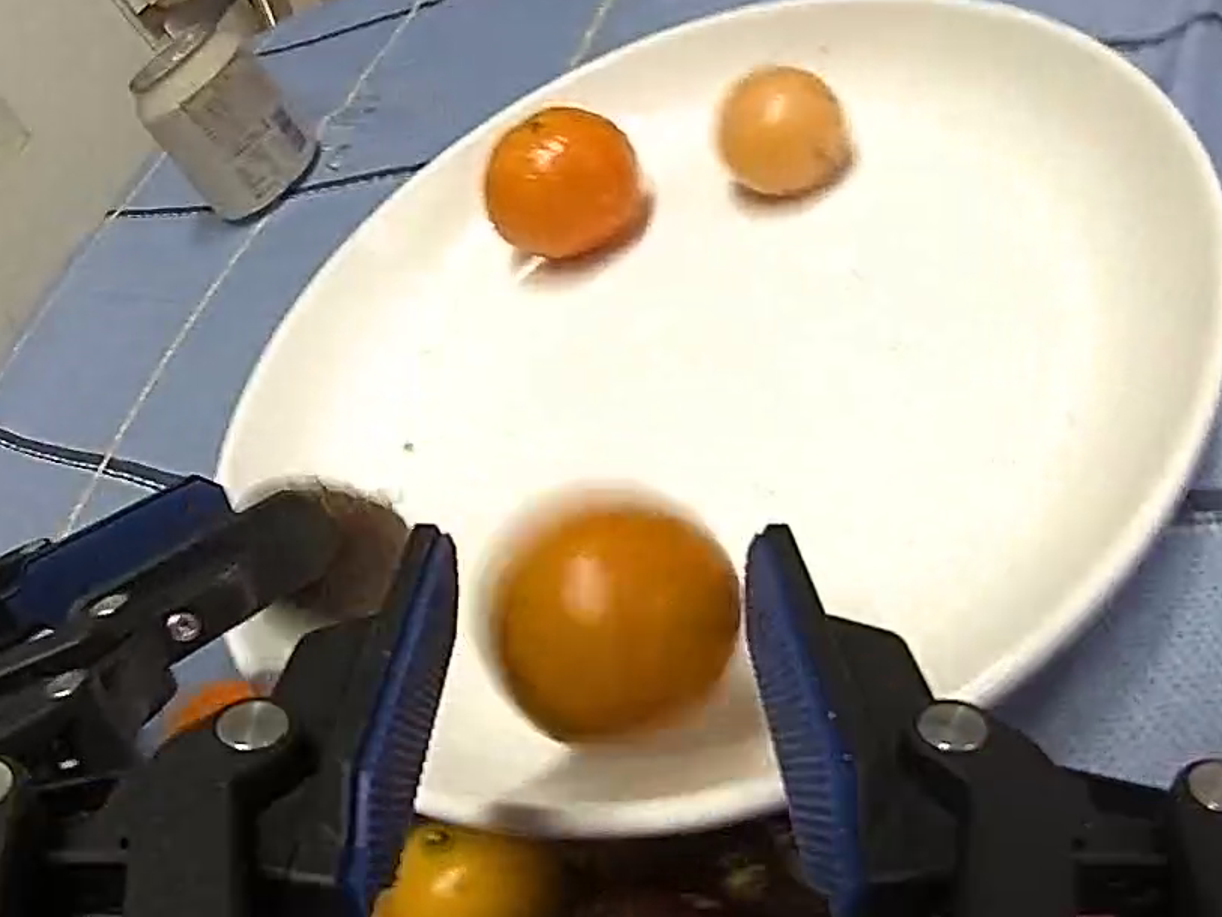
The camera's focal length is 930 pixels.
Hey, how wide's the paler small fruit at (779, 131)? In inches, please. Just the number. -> 1.5
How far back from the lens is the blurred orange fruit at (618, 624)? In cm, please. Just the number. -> 12.1
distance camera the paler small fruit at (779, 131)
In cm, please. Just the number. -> 24.8
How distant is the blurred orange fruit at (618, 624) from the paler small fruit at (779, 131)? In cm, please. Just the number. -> 16.5
